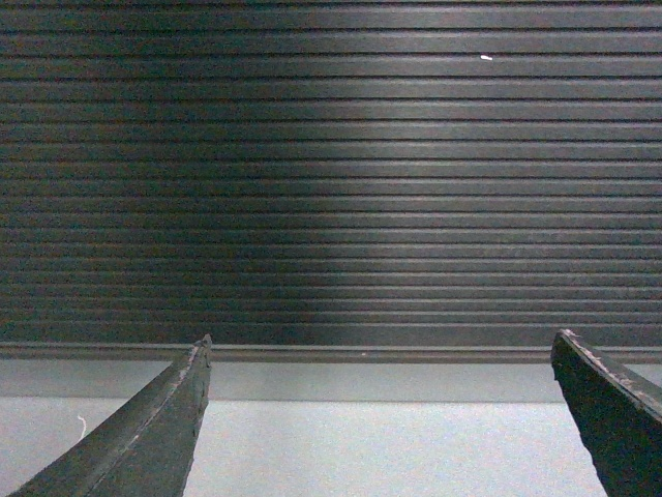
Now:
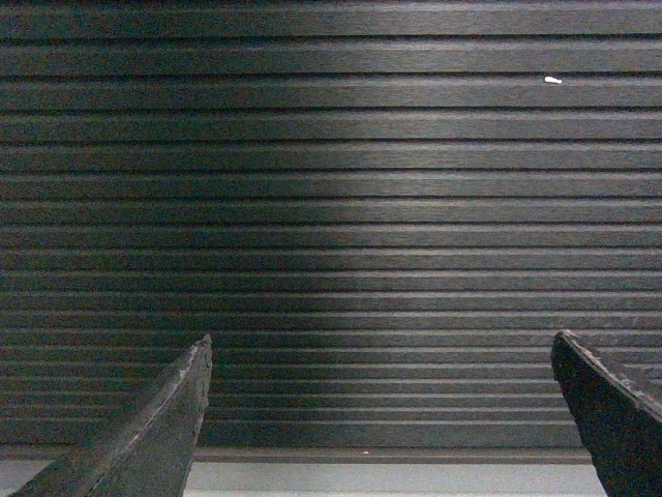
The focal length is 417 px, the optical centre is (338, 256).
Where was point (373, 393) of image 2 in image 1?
[371, 312]
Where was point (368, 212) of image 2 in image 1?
[367, 166]
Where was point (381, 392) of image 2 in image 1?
[377, 311]
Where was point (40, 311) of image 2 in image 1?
[126, 243]
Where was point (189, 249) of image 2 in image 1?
[239, 193]
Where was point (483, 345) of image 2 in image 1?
[453, 271]
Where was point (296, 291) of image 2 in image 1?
[314, 227]
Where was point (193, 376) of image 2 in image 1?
on the gripper
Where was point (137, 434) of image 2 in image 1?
on the gripper
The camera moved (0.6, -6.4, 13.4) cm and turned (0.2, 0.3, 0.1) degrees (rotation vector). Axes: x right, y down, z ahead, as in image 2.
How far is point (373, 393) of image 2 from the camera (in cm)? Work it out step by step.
Same point in image 1: (371, 312)
Lens distortion: small
With the camera's turn undone = (371, 312) rotated by (-0.2, -0.3, -0.1) degrees = (369, 313)
Shift in y = 313 - 393 = -80 px
Pixels from centre = 313 - 256 = 57 px
Depth = (focal length × move down - pixels from centre × move ahead) / shift = (417 × (-6.4) - 57 × 13.4) / (-80) = (-2668.8 - 763.8) / (-80) = -3432.6 / (-80) = 42.9 cm
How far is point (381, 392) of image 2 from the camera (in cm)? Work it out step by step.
Same point in image 1: (377, 311)
Lens distortion: small
With the camera's turn undone = (377, 311) rotated by (-0.2, -0.3, -0.1) degrees = (375, 312)
Shift in y = 312 - 392 = -80 px
Pixels from centre = 312 - 256 = 56 px
Depth = (focal length × move down - pixels from centre × move ahead) / shift = (417 × (-6.4) - 56 × 13.4) / (-80) = (-2668.8 - 750.4) / (-80) = -3419.2 / (-80) = 42.7 cm
